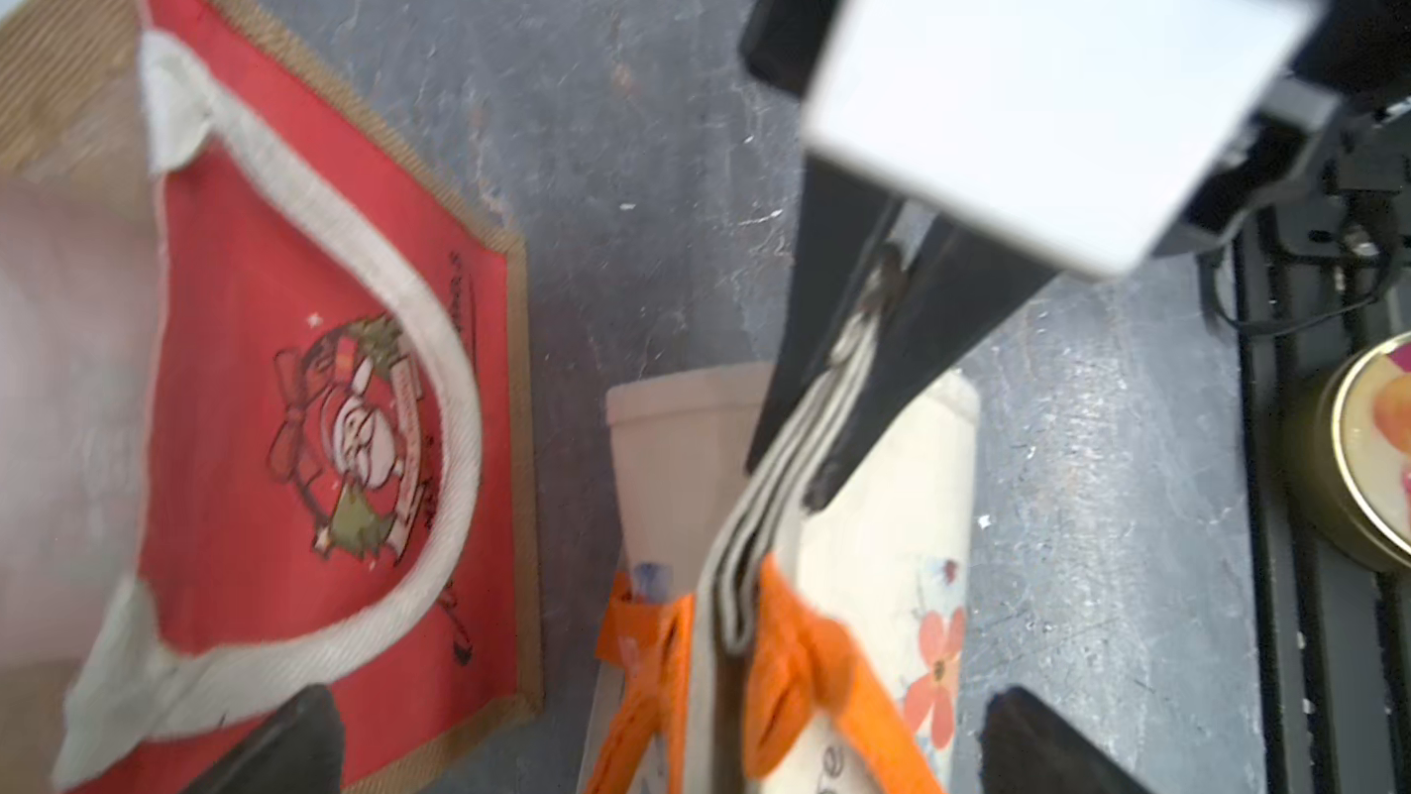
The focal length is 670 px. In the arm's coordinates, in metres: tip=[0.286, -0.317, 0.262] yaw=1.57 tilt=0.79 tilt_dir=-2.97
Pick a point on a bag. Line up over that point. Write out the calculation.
Bag: at (775, 739)
Where the gripper would land: (697, 672)
Offset right in the image ≈ 0.014 m
Offset up in the image ≈ -0.009 m
Image right, in the arm's axes = (cos(yaw), sin(yaw)) = (cos(1.57), sin(1.57)) = (0.001, 1.000)
Image up, in the arm's axes = (-sin(yaw), cos(yaw)) = (-1.000, 0.001)
Move = offset right * image right + offset up * image up = 0.014 * (0.001, 1.000) + (-0.009) * (-1.000, 0.001) = (0.009, 0.014) m
New position = tip + move = (0.286, -0.317) + (0.009, 0.014) = (0.295, -0.303) m
Distance to move = sqrt(0.009^2 + 0.014^2) = 0.017 m
Lined up to begin with (within 0.02 m)? 0.017 < 0.02, so yes
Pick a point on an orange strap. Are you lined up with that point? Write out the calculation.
Orange strap: at (814, 674)
Where the gripper would land: (697, 672)
Offset right in the image ≈ 0.022 m
Offset up in the image ≈ 0.001 m
Image right, in the arm's axes = (cos(yaw), sin(yaw)) = (cos(1.57), sin(1.57)) = (0.001, 1.000)
Image up, in the arm's axes = (-sin(yaw), cos(yaw)) = (-1.000, 0.001)
Move = offset right * image right + offset up * image up = 0.022 * (0.001, 1.000) + 0.001 * (-1.000, 0.001) = (-0.001, 0.022) m
New position = tip + move = (0.286, -0.317) + (-0.001, 0.022) = (0.285, -0.295) m
Distance to move = sqrt((-0.001)^2 + 0.022^2) = 0.022 m
Lined up (within 0.02 m)? 0.022 >= 0.02, so no
